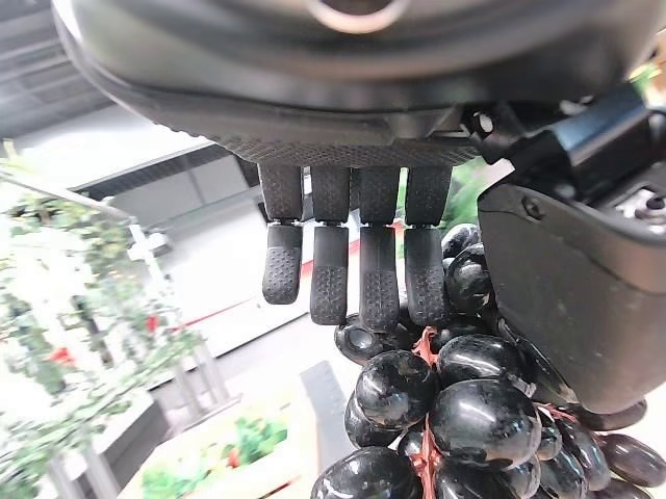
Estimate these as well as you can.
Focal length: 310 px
**Question:** From this vantage point, how far off is point (210, 444)?
**Answer:** around 84.0 centimetres

**Question:** Which has the larger distance to the camera, point (442, 360) or point (386, 126)?
**Answer:** point (442, 360)

**Question:** How much more remote from the camera is point (81, 430) than point (475, 236)?
**Answer:** around 89.0 centimetres

**Question:** Tell me the distance between the camera and point (394, 404).
**Answer:** around 9.7 centimetres

**Question:** Guess how far point (463, 477) is from the lens.
**Answer:** around 8.0 centimetres

**Question:** Say how far point (81, 430) is from point (210, 444).
**Answer:** around 54.3 centimetres

**Question:** For the log: distance between point (475, 236) and point (463, 477)?
**Answer:** around 8.8 centimetres

